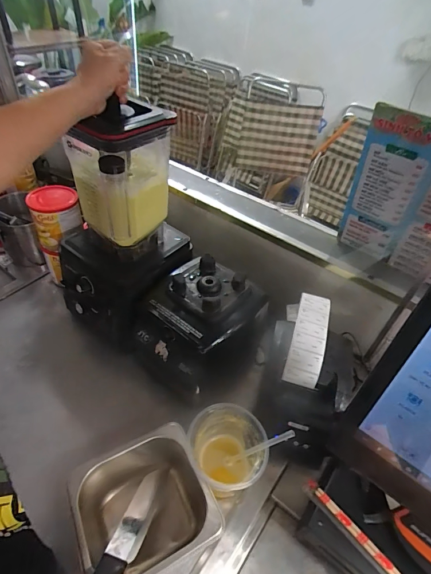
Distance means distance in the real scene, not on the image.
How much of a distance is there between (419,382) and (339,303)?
51.6 cm

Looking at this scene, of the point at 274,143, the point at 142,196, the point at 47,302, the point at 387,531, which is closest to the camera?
the point at 387,531

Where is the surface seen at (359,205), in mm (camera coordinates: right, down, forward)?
(268, -152, 620)

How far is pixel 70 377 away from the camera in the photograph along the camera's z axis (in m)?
0.671

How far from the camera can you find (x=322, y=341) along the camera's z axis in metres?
0.561

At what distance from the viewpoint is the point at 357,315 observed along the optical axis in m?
0.757

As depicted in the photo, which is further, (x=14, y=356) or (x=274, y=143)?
(x=274, y=143)

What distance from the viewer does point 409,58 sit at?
1879mm

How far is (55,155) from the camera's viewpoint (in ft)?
3.741

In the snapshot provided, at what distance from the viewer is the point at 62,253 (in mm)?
662

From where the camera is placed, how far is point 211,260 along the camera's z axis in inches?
25.16

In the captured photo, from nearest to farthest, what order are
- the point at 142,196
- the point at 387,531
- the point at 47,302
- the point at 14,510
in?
the point at 14,510 → the point at 387,531 → the point at 142,196 → the point at 47,302

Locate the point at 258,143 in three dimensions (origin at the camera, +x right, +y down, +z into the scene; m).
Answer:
(0.281, -0.943, 2.194)

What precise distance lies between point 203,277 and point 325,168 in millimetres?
2090

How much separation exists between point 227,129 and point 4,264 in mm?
2202

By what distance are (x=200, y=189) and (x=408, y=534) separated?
2.527 ft

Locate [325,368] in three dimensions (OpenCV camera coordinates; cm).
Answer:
(18.1, 13.5, 55.0)

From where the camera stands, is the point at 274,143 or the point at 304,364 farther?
the point at 274,143

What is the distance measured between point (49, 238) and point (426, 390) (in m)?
0.725

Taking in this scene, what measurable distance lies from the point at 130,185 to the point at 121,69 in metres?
0.169

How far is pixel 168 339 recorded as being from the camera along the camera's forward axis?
23.00 inches

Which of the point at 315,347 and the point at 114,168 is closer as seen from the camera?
the point at 114,168

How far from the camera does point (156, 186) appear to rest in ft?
1.889
